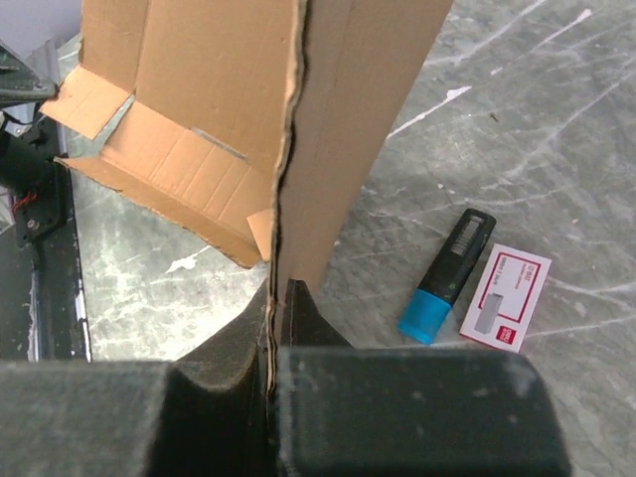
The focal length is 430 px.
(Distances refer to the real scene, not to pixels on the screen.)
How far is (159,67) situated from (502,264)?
31.6 centimetres

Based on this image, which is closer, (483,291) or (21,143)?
(483,291)

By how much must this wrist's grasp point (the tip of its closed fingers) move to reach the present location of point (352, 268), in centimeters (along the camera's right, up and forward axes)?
(3.8, -0.7, 20.2)

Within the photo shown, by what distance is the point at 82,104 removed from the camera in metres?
0.37

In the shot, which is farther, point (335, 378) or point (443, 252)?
point (443, 252)

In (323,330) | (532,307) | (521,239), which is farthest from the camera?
(521,239)

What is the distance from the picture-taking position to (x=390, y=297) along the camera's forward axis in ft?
1.09

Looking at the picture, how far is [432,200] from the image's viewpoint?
0.35 meters

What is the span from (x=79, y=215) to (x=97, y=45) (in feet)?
0.70

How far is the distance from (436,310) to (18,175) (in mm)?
506

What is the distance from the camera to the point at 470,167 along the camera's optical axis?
13.73 inches

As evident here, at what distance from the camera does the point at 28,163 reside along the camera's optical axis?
0.51m

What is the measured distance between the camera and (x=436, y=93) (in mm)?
387

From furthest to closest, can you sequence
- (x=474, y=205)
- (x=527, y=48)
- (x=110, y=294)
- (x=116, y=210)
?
(x=116, y=210)
(x=110, y=294)
(x=527, y=48)
(x=474, y=205)

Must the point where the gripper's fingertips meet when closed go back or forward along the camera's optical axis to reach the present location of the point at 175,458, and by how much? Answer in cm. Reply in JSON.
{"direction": "back", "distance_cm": 11.3}

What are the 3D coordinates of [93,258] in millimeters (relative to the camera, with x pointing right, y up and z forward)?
(-247, -22, 465)

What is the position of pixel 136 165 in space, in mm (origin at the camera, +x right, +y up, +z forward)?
(-164, 66, 383)

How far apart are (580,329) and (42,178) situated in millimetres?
590

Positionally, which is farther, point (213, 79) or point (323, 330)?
point (213, 79)

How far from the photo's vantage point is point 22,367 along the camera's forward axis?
3.3 centimetres

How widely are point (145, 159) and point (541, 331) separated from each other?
1.129ft

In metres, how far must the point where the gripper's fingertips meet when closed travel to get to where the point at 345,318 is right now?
0.20

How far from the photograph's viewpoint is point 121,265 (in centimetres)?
44.5

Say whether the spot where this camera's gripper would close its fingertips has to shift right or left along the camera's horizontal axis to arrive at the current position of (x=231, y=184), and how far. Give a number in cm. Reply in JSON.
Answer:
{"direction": "left", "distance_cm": 6.7}

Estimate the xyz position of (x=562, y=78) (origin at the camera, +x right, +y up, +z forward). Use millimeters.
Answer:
(196, 129, 349)

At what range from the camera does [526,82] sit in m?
0.36

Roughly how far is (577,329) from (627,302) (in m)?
0.03
